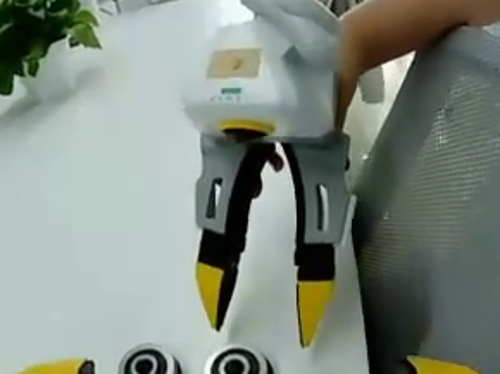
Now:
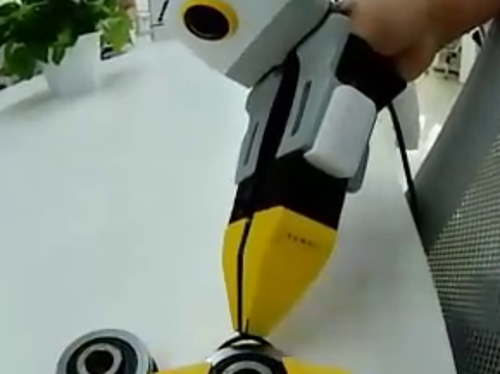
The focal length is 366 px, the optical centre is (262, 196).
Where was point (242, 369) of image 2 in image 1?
[231, 360]
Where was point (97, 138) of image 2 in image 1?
[88, 158]
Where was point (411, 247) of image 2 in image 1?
[345, 250]
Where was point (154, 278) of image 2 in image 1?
[164, 295]
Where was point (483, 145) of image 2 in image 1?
[403, 166]
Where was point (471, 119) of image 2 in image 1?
[395, 140]
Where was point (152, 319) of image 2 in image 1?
[168, 327]
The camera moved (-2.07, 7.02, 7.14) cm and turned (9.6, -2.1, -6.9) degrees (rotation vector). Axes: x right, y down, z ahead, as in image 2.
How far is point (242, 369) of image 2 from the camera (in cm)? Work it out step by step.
Match in image 1: (231, 360)
Lens distortion: too large to triangulate
Estimated depth ~ 12.4 cm
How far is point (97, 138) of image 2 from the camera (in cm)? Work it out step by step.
Match in image 1: (88, 158)
Lens distortion: too large to triangulate
Estimated depth ~ 41.6 cm
